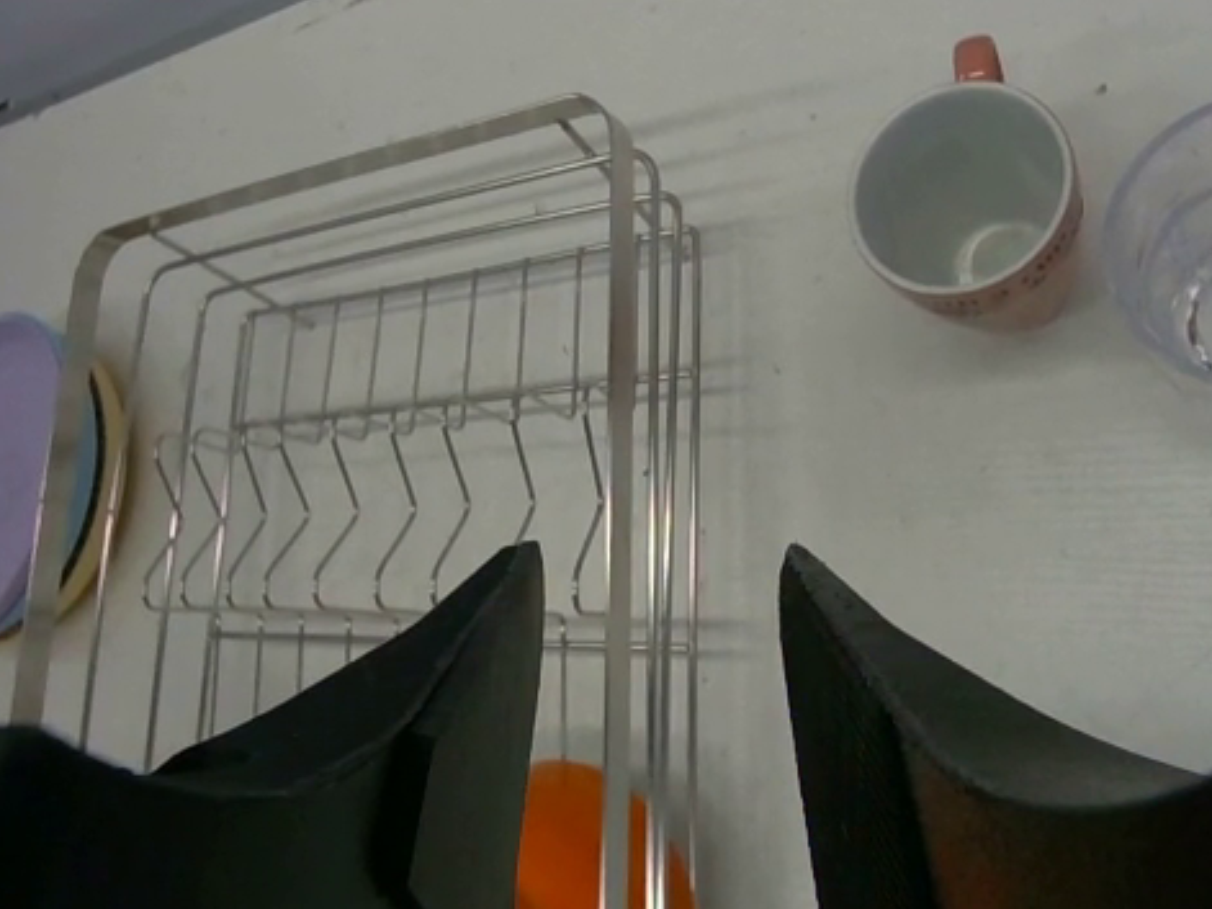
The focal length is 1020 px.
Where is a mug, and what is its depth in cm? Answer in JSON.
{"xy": [966, 202], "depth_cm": 35.9}
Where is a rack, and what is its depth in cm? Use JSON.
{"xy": [413, 356], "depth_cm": 51.7}
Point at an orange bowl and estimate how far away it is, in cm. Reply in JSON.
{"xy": [559, 851], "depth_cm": 34.8}
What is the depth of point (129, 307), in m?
0.647
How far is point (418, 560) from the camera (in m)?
0.489
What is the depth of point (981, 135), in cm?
32.3
